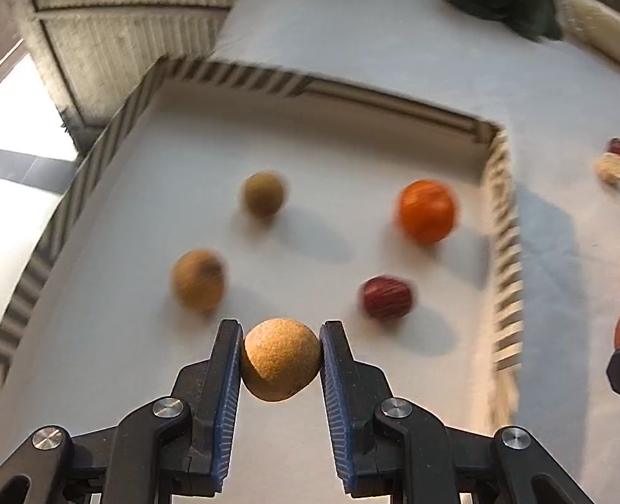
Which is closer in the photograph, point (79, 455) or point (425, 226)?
point (79, 455)

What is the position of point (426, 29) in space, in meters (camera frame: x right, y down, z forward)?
(0.115, -0.210, 0.326)

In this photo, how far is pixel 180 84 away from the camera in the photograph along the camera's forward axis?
23.9 cm

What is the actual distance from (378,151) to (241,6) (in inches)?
9.47

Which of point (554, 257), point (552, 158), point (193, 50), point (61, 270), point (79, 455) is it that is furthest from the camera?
point (193, 50)

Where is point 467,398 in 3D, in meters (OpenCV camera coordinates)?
(0.080, 0.073, 0.180)

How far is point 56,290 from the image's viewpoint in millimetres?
177

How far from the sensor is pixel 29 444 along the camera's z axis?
5.9 centimetres

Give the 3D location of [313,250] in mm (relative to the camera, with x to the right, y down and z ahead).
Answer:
(2, -1, 209)

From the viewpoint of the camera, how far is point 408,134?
240mm

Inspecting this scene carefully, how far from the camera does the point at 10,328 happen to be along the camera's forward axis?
5.60 inches

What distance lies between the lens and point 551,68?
328 mm

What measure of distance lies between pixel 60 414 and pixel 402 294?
177 mm

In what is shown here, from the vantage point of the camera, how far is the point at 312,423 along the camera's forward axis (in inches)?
6.69

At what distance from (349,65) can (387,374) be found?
22.9 cm

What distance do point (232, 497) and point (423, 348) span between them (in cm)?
11.6

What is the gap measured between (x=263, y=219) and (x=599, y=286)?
227mm

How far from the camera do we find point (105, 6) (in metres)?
0.674

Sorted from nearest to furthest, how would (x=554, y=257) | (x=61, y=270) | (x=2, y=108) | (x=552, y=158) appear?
(x=61, y=270), (x=554, y=257), (x=552, y=158), (x=2, y=108)

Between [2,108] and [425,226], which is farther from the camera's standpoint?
[2,108]

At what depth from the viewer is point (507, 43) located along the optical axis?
1.105ft

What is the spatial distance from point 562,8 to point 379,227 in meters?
0.431

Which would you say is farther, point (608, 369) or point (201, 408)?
point (608, 369)
